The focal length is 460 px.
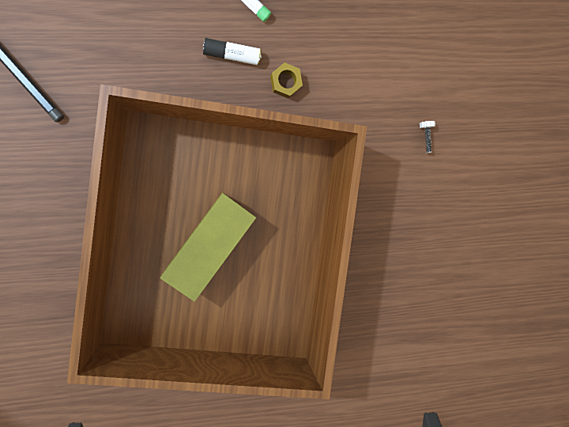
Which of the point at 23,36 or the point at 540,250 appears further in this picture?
the point at 540,250

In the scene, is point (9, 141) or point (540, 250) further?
point (540, 250)

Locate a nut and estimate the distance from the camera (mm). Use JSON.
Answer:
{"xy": [291, 72], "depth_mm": 413}

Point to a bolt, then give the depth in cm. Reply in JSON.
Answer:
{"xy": [427, 133], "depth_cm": 43.6}

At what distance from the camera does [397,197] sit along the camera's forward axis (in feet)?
1.460

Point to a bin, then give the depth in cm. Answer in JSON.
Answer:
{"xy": [264, 279], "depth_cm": 42.8}

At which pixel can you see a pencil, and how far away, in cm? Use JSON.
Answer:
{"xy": [30, 85], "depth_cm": 38.3}

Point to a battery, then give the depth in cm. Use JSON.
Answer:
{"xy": [231, 51], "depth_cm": 40.0}

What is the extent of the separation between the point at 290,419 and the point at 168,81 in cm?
33.8

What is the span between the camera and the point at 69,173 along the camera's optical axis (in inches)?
15.73

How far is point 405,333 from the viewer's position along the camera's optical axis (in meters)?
0.455

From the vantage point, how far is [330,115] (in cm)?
43.0

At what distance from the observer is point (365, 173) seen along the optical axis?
439 mm

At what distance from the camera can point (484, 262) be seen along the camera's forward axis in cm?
46.3

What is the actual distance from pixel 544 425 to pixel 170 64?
52.6 cm

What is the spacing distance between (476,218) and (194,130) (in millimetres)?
289

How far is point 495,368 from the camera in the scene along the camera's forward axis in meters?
0.472

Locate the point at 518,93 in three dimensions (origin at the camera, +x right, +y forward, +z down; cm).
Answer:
(23.4, 45.6, -12.0)

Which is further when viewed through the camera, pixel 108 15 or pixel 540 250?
pixel 540 250

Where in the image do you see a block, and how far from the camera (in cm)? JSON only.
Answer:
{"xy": [208, 247], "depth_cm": 38.3}

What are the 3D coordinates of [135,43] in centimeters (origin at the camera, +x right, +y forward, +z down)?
(-13.1, 40.1, -15.0)

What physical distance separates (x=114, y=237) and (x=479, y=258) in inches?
13.89

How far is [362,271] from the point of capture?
44.4 cm
